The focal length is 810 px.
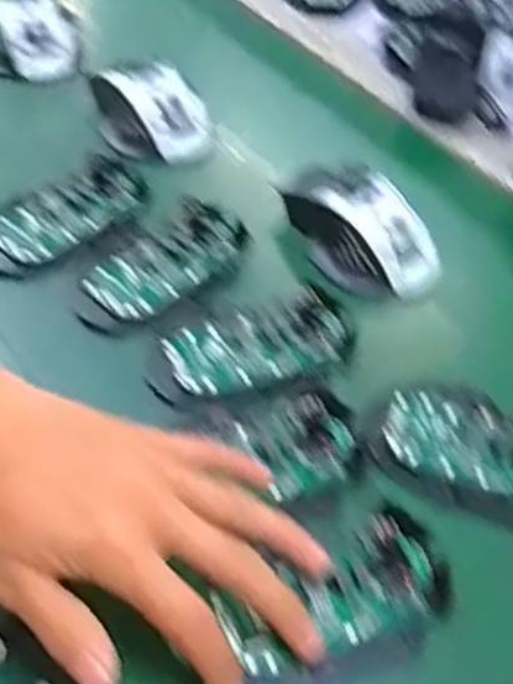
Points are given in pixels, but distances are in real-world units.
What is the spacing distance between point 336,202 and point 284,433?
0.17 meters

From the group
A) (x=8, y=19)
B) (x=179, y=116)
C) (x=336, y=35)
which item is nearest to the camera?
(x=179, y=116)

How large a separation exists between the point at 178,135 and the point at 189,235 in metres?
0.11

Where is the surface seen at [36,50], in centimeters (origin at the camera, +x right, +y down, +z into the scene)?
(-17.1, -22.6, 65.4)

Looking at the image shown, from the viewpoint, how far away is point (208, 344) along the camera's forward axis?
44.6 cm

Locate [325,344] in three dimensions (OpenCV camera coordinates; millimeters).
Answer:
(38, 2, 444)

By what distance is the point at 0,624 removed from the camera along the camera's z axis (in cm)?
33.5

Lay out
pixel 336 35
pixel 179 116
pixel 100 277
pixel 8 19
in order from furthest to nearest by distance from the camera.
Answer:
pixel 336 35 > pixel 8 19 > pixel 179 116 > pixel 100 277

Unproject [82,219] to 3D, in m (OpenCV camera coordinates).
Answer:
(-0.110, -0.076, 0.520)

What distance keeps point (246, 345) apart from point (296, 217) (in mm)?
119

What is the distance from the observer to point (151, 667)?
0.34 meters

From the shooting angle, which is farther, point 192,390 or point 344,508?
point 192,390

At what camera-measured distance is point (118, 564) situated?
298mm

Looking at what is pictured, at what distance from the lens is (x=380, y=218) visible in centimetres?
50.1

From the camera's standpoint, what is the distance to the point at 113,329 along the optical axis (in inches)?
18.37

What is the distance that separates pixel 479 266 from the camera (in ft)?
3.01

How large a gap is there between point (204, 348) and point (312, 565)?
0.15 m

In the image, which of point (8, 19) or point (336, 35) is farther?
point (336, 35)

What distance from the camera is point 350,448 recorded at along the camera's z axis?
406 mm

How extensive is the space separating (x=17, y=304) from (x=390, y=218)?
23.3 centimetres

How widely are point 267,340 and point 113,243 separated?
0.383ft

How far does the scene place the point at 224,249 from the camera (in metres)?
0.51

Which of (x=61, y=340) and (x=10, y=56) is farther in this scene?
(x=10, y=56)
